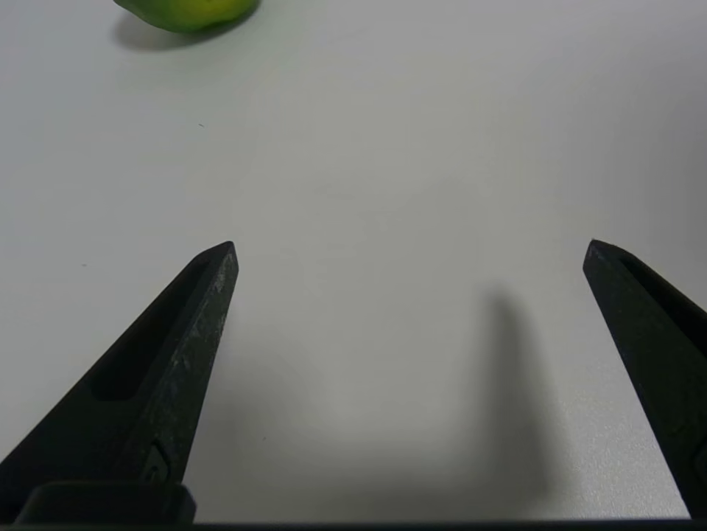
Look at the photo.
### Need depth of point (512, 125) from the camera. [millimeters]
around 204mm

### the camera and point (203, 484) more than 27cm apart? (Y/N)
N

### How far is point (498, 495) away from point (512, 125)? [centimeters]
around 14.7cm

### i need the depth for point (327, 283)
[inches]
around 7.5in

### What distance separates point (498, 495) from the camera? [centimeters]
around 14.5cm

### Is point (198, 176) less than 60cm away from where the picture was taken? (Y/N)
Y

